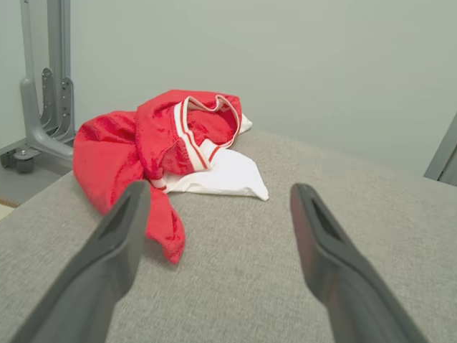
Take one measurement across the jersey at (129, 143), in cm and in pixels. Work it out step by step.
True size ~ 13.1 cm
Endpoints: (85, 122), (191, 173)
Size in the image = sqrt((191 - 85)**2 + (173 - 122)**2) = 118 px
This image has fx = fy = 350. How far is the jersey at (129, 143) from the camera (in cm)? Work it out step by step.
Depth = focal length * true size / size in the image = 350 * 13.1 / 118 = 38.9 cm
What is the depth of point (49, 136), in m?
1.019
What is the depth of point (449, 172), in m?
0.780
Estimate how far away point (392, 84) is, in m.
0.742
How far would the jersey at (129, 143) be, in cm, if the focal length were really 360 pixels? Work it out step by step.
Depth = focal length * true size / size in the image = 360 * 13.1 / 118 = 40.0 cm
